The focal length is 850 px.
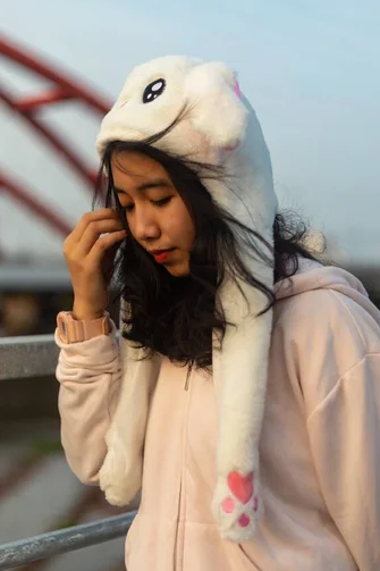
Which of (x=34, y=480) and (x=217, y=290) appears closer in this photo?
(x=217, y=290)

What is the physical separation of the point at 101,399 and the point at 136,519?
0.70ft

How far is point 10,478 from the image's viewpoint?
382 centimetres

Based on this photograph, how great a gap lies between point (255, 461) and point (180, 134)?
1.66 ft

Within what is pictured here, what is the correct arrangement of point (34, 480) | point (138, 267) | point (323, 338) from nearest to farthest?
1. point (323, 338)
2. point (138, 267)
3. point (34, 480)

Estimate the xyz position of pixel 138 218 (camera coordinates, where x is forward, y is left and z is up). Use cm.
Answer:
(140, 8, 11)

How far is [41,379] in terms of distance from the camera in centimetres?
1006

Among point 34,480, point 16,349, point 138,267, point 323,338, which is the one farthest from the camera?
point 34,480

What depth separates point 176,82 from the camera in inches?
52.5

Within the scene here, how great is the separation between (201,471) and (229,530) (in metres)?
0.13

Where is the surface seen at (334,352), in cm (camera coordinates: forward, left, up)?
(129, -22, -10)

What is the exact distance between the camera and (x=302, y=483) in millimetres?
1334

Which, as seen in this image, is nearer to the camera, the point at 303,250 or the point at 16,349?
the point at 303,250

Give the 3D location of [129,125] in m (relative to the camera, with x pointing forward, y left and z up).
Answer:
(1.33, 0.09, 0.25)

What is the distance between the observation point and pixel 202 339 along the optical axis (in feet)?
4.55

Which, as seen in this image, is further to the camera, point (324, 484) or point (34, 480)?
point (34, 480)

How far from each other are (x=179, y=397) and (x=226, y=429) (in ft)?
0.64

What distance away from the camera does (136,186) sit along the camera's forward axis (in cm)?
138

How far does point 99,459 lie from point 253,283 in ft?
1.53

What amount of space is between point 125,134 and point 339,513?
0.68 meters

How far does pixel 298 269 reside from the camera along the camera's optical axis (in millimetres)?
1392

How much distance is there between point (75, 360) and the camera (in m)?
1.49

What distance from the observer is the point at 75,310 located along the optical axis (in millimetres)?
1522
